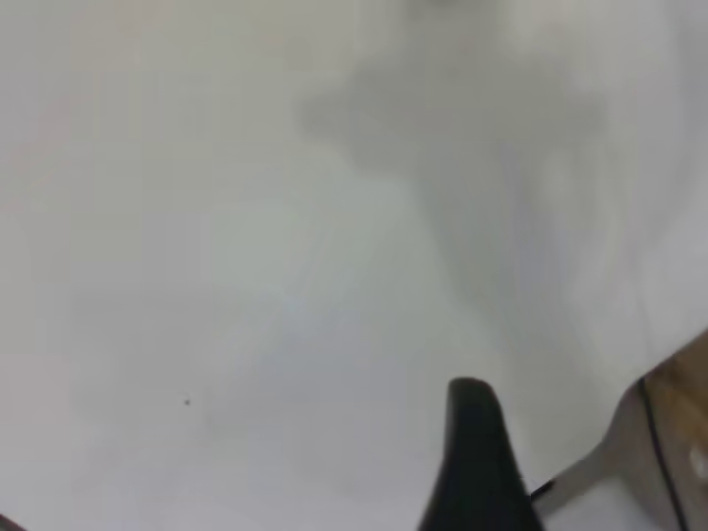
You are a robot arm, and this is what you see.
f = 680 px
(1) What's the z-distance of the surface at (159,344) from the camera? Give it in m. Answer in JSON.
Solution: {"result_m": 0.494}
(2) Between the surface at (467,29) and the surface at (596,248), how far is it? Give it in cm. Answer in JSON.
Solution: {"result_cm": 15.6}
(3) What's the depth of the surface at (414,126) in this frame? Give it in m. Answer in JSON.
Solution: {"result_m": 0.407}
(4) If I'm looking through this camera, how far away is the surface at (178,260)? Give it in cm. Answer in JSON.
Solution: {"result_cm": 46.3}
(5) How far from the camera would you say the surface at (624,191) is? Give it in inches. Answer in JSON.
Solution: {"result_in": 16.1}
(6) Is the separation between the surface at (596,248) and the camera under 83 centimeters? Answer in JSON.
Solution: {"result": true}
